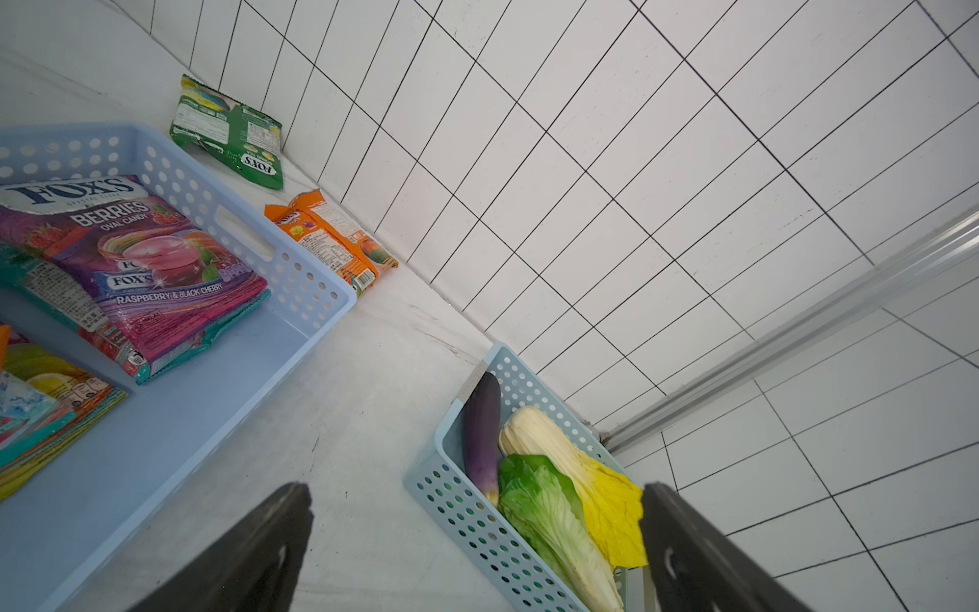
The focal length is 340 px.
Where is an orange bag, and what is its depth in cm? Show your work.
Location: (317, 224)
Edge pixels: (291, 202), (378, 277)
Apparent span = √((378 - 291)² + (277 - 202)²) = 115 px
Actual span ≈ 15.5 cm
Depth = focal length × actual span / apparent span = 340 × 15.5 / 115 = 45.8 cm
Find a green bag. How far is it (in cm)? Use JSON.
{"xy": [236, 132], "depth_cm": 50.5}
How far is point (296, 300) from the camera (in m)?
0.369
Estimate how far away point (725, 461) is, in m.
0.490
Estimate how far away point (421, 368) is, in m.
0.469
